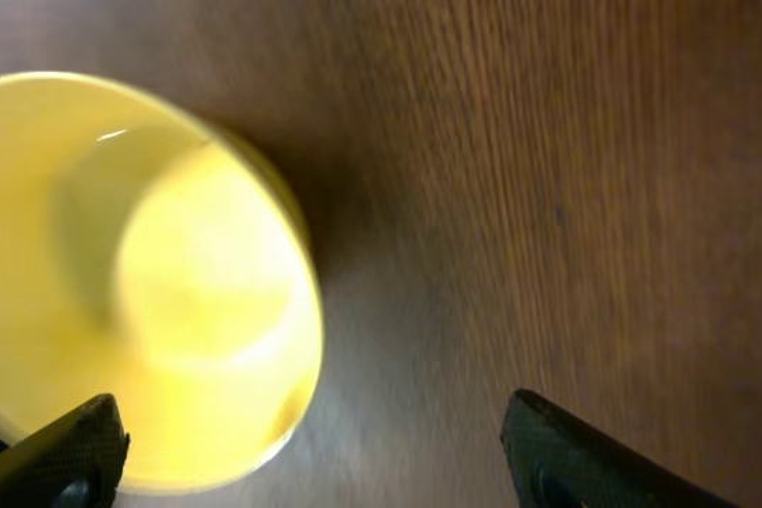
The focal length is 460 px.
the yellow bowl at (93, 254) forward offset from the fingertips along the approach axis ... 7.1 centimetres
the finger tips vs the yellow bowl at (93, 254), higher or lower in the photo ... lower
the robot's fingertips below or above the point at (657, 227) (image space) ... below
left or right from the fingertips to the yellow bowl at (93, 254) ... left
